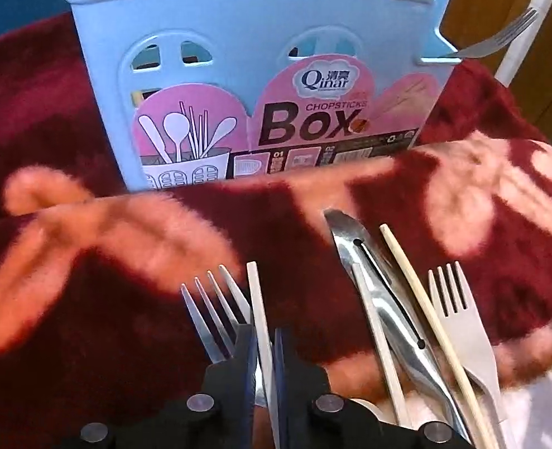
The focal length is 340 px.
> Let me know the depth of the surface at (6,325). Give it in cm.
Estimated at 11.5 cm.
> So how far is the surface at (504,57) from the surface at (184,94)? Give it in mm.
Just about 1559 mm.
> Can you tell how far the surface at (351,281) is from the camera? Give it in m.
0.147 m, roughly.
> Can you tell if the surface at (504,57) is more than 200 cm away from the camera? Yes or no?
no
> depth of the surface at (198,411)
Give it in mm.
About 73 mm from the camera.
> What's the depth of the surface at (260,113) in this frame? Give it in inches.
It's roughly 5.8 in from the lens.
